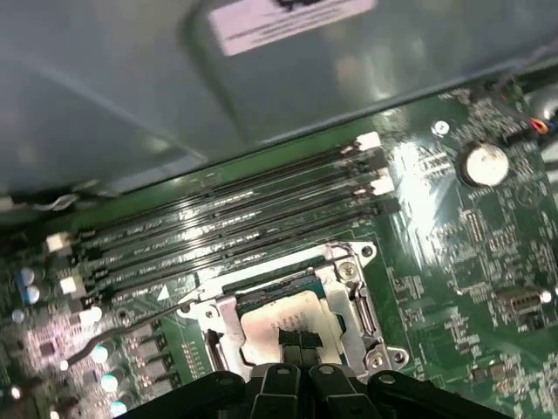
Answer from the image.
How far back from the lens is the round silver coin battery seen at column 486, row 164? 16.4 centimeters
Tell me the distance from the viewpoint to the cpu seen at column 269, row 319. 16.5 centimeters
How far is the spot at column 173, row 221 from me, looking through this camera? 17.1 centimeters
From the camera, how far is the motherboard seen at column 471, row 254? 17.1 centimeters
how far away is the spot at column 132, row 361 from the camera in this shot 17.5 centimeters
